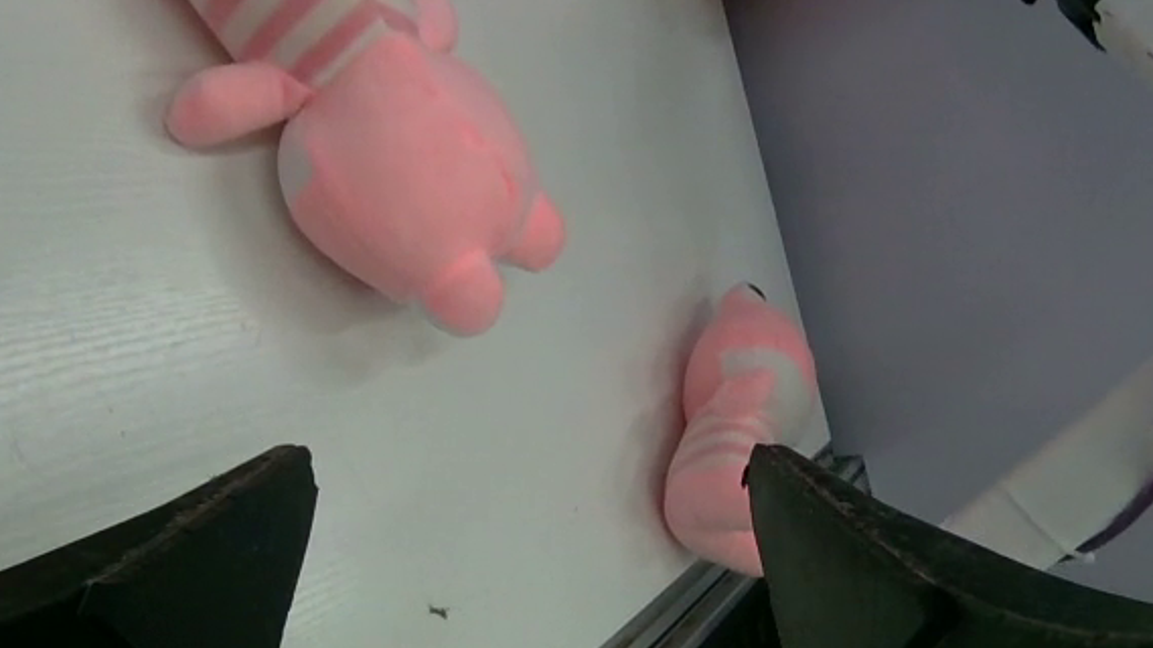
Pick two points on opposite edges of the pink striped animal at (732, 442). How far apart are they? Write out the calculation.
True size ~ 16.9 cm
Opposite edges: (697, 554), (774, 310)
Size in pixels = sqrt((774 - 697)**2 + (554 - 310)**2) = 256 px
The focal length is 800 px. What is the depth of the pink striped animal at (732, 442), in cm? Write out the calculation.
Depth = focal length * true size / size in pixels = 800 * 16.9 / 256 = 52.8 cm
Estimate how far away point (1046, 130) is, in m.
0.677
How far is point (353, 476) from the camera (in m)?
0.336
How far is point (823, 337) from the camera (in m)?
0.821
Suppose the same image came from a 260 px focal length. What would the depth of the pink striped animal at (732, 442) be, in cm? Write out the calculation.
Depth = focal length * true size / size in pixels = 260 * 16.9 / 256 = 17.2 cm
